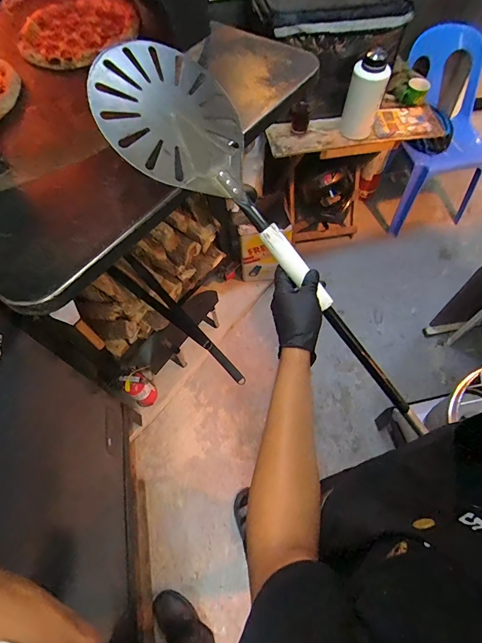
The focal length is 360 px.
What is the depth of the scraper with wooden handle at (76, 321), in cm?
106.0
